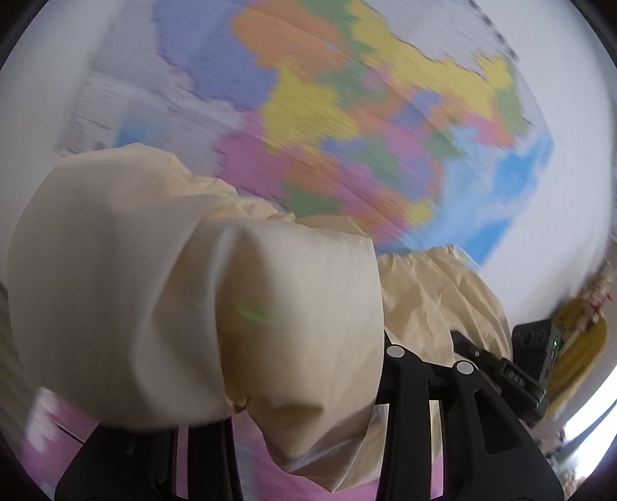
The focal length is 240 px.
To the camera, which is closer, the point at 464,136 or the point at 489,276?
the point at 464,136

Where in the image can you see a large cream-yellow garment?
(162,292)

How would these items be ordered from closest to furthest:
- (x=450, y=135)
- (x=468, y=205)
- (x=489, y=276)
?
(x=450, y=135) < (x=468, y=205) < (x=489, y=276)

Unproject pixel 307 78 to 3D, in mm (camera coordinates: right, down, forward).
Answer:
(-1, -217, 244)

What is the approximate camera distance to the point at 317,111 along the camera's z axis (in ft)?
0.884

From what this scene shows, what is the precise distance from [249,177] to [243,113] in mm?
89

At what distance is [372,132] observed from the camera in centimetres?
28.9

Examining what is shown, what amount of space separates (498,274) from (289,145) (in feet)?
1.917

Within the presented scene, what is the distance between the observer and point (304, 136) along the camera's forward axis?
28.6 centimetres

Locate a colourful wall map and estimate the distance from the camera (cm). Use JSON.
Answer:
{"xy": [347, 115], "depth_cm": 27.5}

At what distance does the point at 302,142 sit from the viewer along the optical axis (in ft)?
0.952

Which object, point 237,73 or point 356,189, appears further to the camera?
point 356,189

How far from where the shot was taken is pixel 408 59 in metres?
0.230

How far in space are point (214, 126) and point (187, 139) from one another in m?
0.042

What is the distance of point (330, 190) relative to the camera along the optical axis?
1.080 feet

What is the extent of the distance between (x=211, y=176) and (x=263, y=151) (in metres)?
0.079

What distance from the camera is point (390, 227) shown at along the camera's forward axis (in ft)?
1.210

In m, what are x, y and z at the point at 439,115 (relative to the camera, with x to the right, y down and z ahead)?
(0.195, -0.201, 0.276)

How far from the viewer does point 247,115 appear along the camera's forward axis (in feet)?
0.863
